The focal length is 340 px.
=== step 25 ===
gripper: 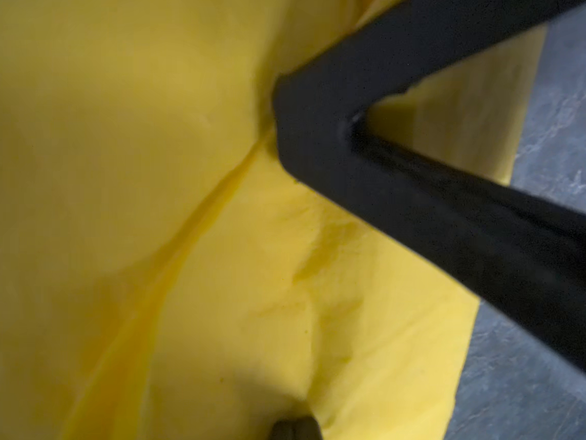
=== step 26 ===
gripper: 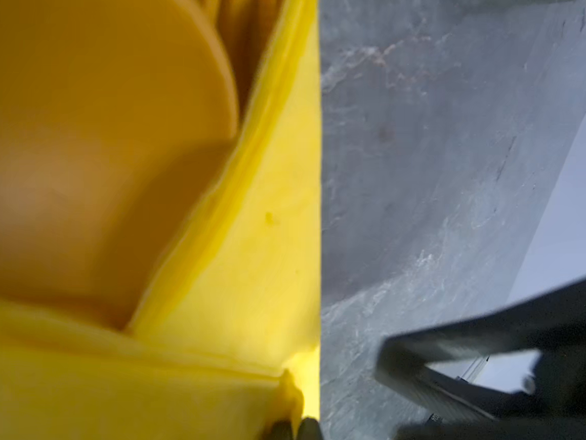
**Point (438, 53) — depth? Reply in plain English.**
Roughly 12.2 cm.

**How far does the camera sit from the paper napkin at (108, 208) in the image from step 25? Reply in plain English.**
About 5.7 cm from the camera.

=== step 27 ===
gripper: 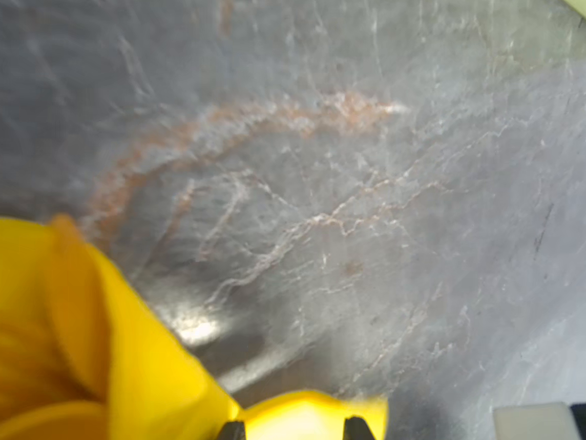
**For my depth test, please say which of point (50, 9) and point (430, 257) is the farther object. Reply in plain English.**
That would be point (430, 257).

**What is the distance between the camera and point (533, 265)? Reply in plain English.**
Estimated at 22.4 cm.

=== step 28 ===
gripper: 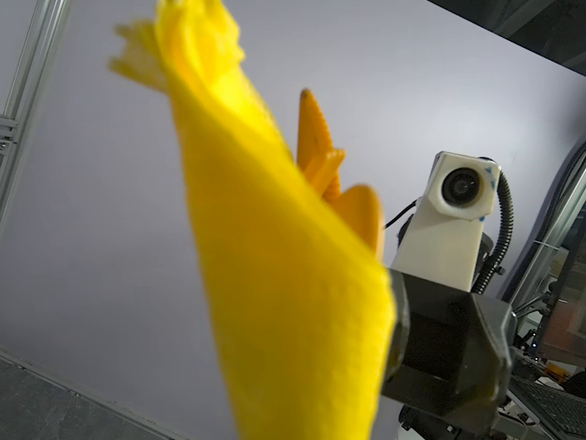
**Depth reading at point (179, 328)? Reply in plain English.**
About 70.4 cm.

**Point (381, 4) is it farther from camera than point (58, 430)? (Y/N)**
Y

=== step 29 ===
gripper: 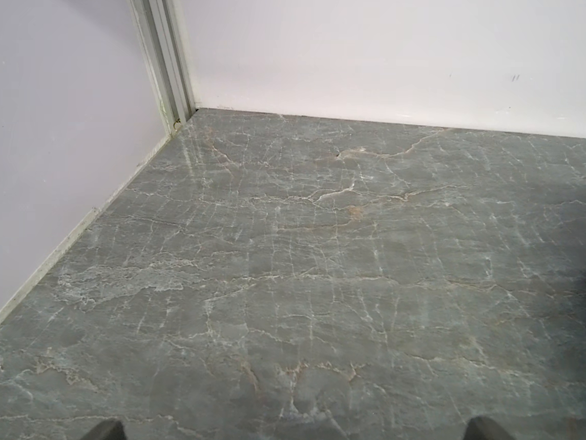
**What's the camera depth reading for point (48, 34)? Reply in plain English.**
Estimated at 30.1 cm.

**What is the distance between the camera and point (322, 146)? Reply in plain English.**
About 37.5 cm.

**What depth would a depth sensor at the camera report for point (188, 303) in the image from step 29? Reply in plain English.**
Approximately 23.5 cm.

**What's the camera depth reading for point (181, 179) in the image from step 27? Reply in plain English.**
8.3 cm.

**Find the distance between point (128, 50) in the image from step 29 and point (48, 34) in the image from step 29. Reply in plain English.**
Close to 9.6 cm.

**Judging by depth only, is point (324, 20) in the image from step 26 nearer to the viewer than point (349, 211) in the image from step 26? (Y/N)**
Y

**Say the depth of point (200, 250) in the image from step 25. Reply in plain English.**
6.5 cm from the camera.

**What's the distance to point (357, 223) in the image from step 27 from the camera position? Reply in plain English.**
It's about 12.1 cm away.

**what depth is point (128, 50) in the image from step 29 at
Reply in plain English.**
That's 38.9 cm.

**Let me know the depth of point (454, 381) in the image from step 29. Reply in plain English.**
Around 18.9 cm.

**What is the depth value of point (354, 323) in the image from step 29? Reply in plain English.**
I'd estimate 21.9 cm.

